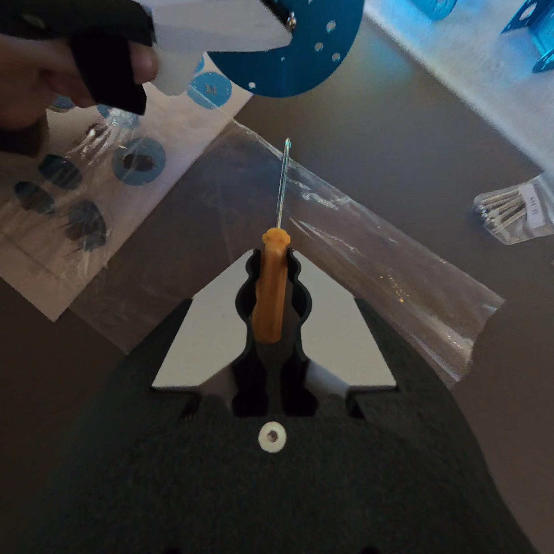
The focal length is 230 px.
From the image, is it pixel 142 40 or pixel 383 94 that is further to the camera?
pixel 383 94

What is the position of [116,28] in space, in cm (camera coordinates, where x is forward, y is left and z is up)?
(8.9, 6.1, 9.5)

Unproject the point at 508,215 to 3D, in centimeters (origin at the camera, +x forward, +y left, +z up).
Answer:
(15.9, -15.8, 4.2)

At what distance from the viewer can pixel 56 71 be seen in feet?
0.38

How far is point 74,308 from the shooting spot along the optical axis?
15.7 centimetres

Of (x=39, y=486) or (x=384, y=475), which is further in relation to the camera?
(x=39, y=486)

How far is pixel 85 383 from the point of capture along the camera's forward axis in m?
0.15

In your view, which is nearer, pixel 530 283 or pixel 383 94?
pixel 530 283

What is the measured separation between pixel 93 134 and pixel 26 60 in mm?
76

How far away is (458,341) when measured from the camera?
148 millimetres

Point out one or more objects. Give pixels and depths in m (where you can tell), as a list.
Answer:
- orange screwdriver (271,287): 0.138 m
- clear plastic bag (374,248)

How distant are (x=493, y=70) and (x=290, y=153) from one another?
0.17 metres

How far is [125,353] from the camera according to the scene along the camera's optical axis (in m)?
0.15

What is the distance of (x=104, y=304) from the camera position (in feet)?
0.52

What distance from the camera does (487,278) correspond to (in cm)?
15.5

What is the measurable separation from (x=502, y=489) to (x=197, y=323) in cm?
19.4

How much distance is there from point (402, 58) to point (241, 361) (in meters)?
0.26

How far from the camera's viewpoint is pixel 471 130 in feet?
0.57
